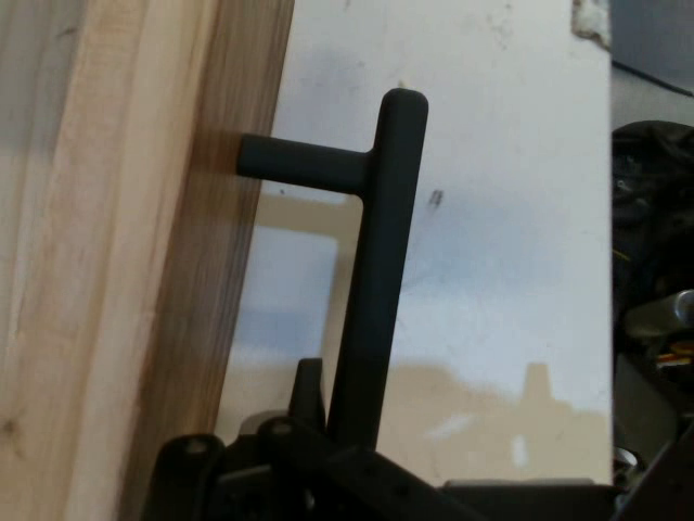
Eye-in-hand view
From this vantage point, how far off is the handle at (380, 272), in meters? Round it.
About 0.16 m.
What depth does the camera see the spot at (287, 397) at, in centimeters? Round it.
Somewhere near 26 cm.
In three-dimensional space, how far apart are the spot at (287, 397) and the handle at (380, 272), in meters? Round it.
Close to 0.11 m.
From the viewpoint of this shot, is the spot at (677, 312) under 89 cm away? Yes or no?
Yes.
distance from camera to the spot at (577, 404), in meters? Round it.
0.25 m, roughly.
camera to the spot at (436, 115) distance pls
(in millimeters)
Estimated at 271 mm.
